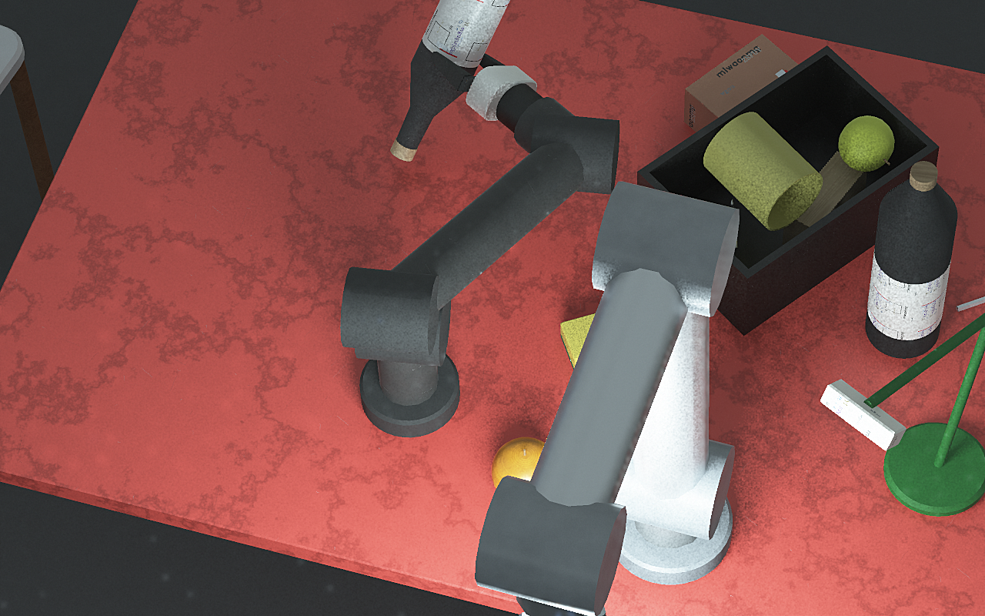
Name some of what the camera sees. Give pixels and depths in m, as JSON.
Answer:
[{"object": "mug", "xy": [762, 171], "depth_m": 3.550}]

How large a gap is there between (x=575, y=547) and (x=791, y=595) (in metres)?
0.67

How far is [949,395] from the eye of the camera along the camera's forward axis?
356.1 cm

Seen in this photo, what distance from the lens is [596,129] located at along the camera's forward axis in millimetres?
3547

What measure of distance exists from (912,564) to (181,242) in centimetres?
97.3

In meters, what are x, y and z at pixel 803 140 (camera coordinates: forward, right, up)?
(3.773, 0.386, 0.208)

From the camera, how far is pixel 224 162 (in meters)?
3.79

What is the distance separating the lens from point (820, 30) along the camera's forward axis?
488.4cm

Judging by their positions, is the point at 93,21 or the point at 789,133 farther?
the point at 93,21

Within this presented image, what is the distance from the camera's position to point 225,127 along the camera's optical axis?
12.528ft

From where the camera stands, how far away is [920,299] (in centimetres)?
349.0

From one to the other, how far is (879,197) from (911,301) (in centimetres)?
16.8

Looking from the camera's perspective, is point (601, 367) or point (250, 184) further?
point (250, 184)

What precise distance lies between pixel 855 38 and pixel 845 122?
1.15 m

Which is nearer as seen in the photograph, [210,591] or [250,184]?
[250,184]

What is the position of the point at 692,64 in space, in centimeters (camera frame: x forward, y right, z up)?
(384.9, 25.3, 30.8)

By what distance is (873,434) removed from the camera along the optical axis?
3160 millimetres

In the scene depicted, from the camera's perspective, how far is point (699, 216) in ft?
9.47
